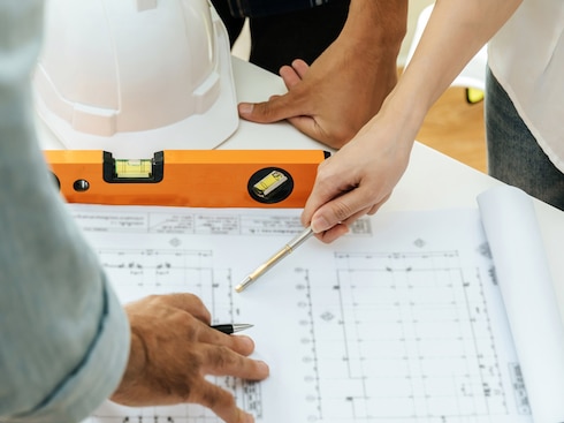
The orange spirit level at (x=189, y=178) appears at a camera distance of 1294mm.
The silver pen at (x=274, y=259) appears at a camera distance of 1264mm.
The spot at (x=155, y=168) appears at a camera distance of 1293mm.
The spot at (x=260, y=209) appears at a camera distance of 1316mm.
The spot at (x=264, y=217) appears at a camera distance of 1311mm.
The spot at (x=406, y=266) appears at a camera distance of 1273mm.
